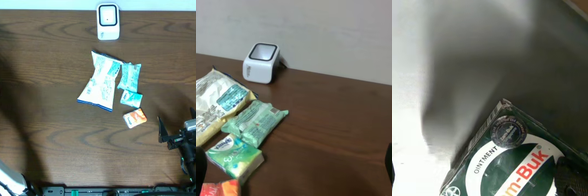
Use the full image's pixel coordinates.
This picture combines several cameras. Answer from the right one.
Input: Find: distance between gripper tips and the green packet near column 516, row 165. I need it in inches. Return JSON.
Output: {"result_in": 1}
